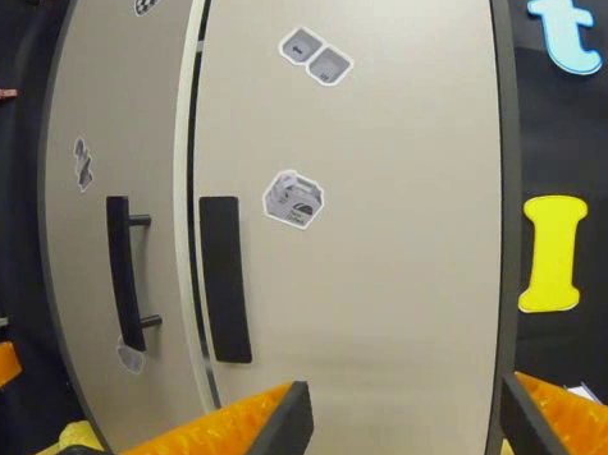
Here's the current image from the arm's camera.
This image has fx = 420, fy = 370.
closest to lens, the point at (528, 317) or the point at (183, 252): The point at (183, 252)
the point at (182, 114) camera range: 34.7 centimetres
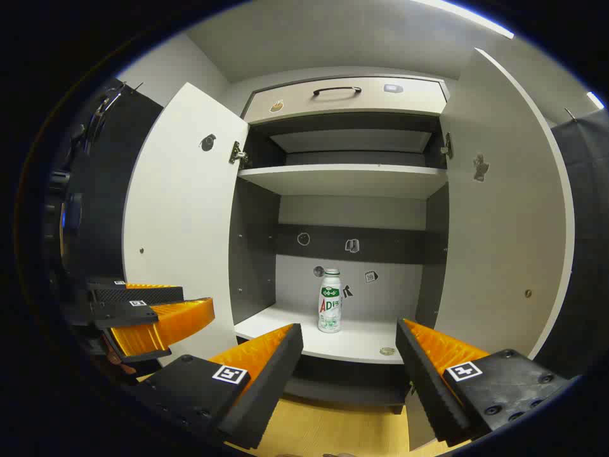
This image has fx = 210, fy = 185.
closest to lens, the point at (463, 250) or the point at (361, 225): The point at (463, 250)
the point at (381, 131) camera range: 44.4 centimetres
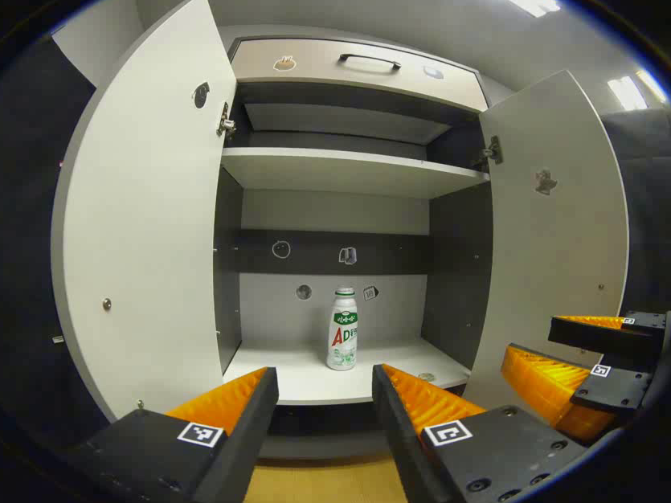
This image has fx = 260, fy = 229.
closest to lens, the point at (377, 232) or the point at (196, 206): The point at (196, 206)
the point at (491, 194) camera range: 41.2 centimetres
